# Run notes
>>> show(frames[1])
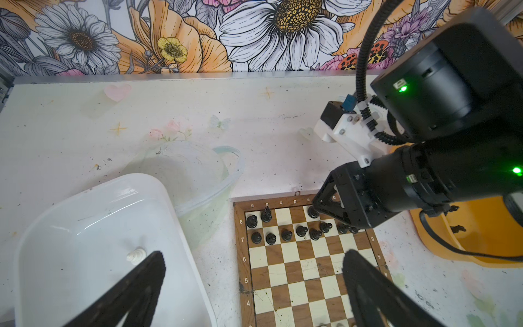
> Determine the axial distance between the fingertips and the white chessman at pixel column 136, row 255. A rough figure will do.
11 centimeters
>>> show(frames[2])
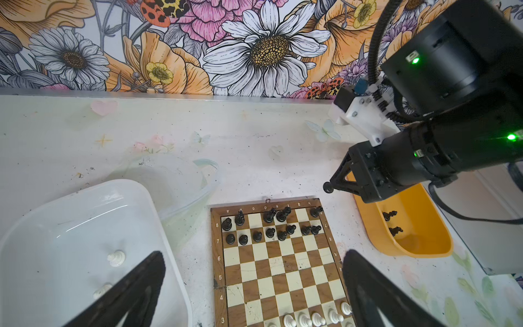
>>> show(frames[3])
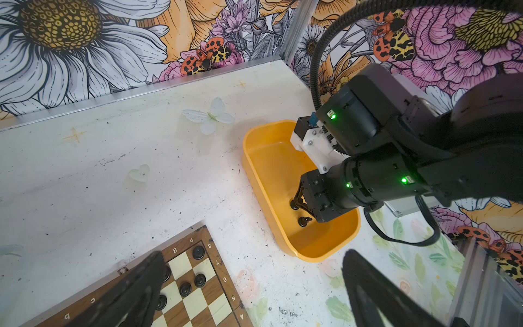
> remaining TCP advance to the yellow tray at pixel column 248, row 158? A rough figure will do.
23 centimeters
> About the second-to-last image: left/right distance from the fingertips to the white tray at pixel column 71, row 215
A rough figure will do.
28 centimeters to the left
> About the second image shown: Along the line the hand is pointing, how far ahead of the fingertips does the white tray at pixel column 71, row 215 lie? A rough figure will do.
15 centimeters
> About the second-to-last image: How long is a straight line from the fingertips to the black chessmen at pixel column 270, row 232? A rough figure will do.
26 centimeters
